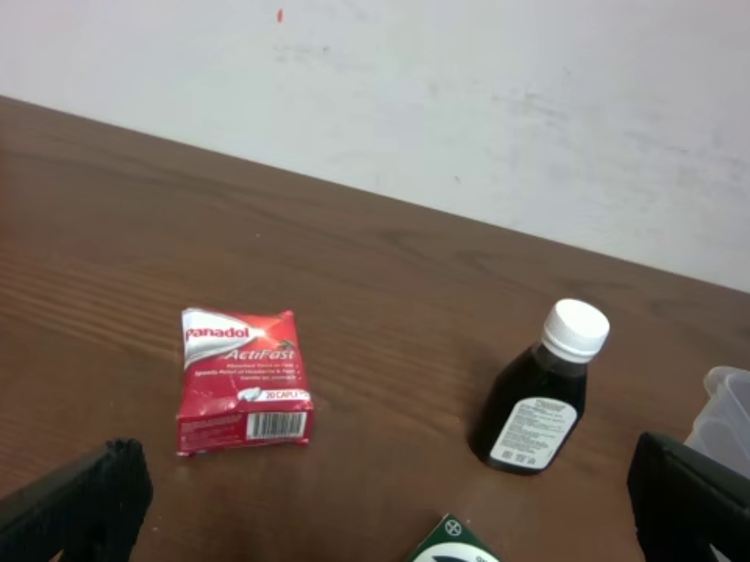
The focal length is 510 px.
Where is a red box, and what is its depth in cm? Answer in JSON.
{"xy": [246, 408], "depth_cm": 26.5}
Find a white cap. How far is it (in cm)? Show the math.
Pixel: (577, 327)
Edge pixels: (547, 317), (602, 344)
Size in pixels = √((602 − 547)² + (344 − 317)²) = 61 px
True size ≈ 3.0 cm
Distance from the camera = focal length × true size ÷ size in pixels = 510 × 3.0 ÷ 61 = 25.1 cm
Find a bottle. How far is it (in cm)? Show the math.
Pixel: (535, 406)
Edge pixels: (509, 365), (582, 413)
Size in pixels = √((582 − 509)² + (413 − 365)²) = 87 px
True size ≈ 4.7 cm
Distance from the camera = focal length × true size ÷ size in pixels = 510 × 4.7 ÷ 87 = 27.6 cm
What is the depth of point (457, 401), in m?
0.349
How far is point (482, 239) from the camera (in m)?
0.573
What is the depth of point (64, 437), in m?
0.263
